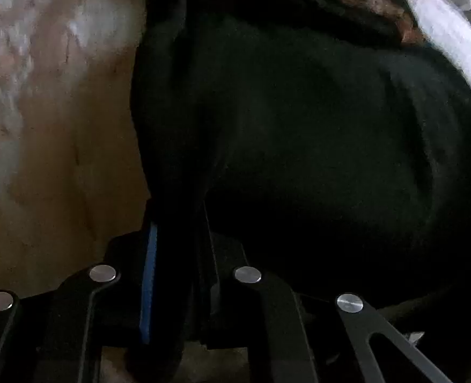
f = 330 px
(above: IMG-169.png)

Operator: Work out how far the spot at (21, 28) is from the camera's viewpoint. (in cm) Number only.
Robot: 16.9
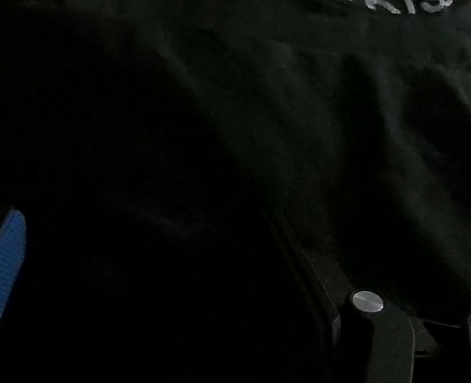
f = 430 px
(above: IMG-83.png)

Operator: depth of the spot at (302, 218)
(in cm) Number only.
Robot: 13.0
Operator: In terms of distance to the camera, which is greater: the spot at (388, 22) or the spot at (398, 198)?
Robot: spot at (388, 22)
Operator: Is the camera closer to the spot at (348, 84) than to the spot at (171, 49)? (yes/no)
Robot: No
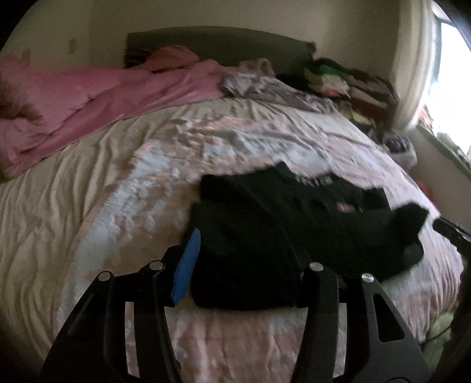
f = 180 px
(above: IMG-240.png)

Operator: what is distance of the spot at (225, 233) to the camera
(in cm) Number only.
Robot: 19.8
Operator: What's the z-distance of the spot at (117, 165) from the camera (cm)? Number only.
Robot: 33.2
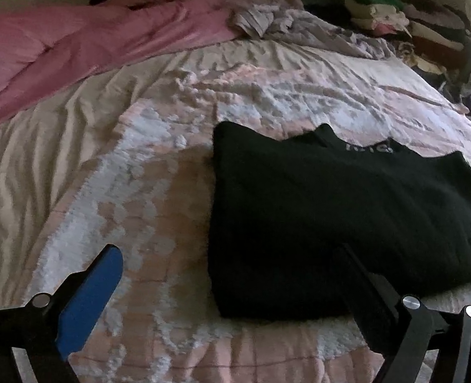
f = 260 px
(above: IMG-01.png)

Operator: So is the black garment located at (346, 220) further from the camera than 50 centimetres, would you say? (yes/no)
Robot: No
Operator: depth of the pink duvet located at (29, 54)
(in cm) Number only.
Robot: 42.3
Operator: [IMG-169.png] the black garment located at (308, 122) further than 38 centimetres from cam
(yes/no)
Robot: No
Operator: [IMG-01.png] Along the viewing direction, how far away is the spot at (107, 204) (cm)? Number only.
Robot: 25.8
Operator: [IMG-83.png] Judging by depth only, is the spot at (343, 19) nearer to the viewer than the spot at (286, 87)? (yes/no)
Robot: No
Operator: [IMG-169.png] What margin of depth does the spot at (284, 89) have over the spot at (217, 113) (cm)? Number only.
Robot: 3.5
